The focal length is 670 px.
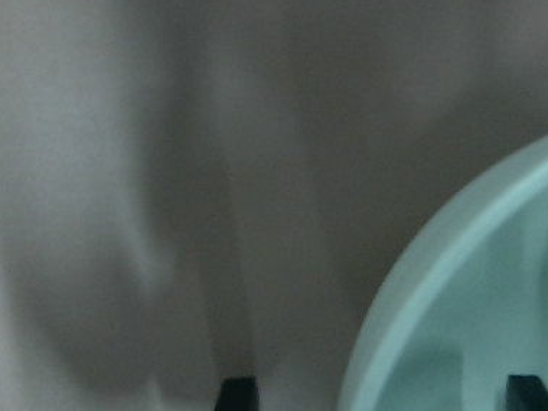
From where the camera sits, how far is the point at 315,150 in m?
0.145

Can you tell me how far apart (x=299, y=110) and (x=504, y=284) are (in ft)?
0.192

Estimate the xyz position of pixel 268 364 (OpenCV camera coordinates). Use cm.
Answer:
(-0.1, 3.6, 15.5)

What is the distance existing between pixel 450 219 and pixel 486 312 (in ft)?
0.100

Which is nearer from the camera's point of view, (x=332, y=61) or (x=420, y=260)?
(x=420, y=260)

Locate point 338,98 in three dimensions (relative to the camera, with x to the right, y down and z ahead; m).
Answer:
(0.014, -0.023, 0.143)

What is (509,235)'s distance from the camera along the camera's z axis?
139 mm

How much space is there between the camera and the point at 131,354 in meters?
0.152

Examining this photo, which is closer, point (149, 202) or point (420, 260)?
point (420, 260)

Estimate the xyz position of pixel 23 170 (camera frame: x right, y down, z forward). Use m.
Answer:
(-0.051, -0.007, 0.141)

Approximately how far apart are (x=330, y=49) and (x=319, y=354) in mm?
69

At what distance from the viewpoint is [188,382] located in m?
0.155

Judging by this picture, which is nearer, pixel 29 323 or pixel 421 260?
pixel 421 260

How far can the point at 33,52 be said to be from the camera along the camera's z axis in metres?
0.136

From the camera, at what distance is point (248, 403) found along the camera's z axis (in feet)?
0.465

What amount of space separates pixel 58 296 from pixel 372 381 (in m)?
0.080

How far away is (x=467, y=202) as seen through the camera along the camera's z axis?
0.129 meters

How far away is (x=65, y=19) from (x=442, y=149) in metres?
0.084

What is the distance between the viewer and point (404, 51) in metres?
0.142

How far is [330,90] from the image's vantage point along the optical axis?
143 millimetres
